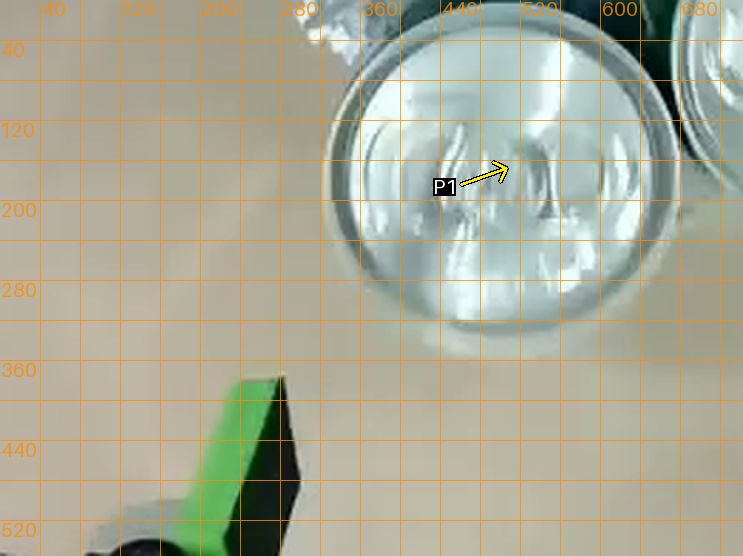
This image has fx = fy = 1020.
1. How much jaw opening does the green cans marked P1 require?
5.0cm
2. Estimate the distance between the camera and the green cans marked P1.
14.8cm
